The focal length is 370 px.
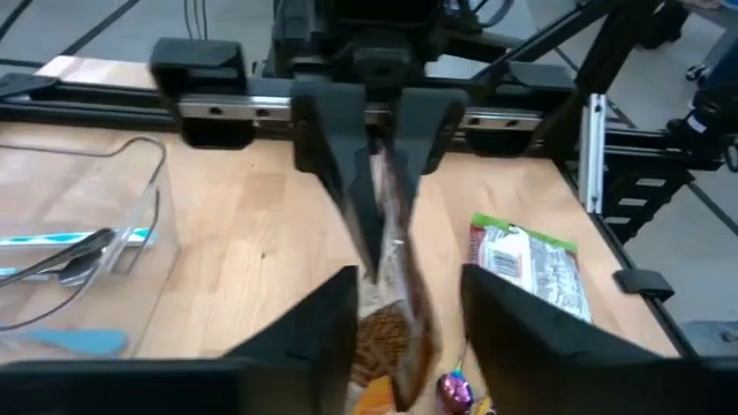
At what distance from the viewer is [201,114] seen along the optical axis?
0.544 feet

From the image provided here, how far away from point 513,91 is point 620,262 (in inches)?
13.38

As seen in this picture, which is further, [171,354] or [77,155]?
[77,155]

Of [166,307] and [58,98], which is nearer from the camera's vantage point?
[166,307]

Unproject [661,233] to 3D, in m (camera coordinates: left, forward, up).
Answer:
(-1.263, 1.614, -0.096)

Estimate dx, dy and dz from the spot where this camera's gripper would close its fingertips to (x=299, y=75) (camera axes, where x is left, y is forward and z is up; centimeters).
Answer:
(4.1, 5.0, 7.7)

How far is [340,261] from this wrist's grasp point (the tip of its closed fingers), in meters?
0.26

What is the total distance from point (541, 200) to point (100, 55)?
2685 millimetres

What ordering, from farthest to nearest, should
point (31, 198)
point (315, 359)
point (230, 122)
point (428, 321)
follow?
point (31, 198), point (230, 122), point (428, 321), point (315, 359)

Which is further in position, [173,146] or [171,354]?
[173,146]

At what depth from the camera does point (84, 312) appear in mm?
296

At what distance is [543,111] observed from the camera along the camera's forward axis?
18.7 centimetres

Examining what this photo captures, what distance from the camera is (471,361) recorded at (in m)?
0.31

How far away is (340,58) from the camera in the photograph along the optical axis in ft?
0.54

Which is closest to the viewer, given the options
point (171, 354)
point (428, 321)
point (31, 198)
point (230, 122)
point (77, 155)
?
point (428, 321)

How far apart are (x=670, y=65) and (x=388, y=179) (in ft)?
13.40

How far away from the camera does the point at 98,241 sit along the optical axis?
0.33 meters

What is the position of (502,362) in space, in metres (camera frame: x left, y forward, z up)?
(-0.027, 0.078, -0.032)

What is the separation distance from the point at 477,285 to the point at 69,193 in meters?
0.45

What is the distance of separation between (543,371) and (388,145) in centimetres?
11.8

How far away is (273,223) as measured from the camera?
1.281 feet

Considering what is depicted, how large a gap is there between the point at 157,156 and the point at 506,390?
467 mm

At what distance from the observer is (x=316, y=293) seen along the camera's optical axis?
0.09m

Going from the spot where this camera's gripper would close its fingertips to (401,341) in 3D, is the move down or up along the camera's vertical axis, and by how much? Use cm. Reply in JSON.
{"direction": "down", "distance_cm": 1.9}

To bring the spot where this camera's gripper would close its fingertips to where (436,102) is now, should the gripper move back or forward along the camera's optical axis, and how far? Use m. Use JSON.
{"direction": "forward", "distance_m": 0.045}

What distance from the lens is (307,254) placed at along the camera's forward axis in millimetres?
369

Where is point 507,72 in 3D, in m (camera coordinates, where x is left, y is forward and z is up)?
(-0.062, 0.171, 0.064)
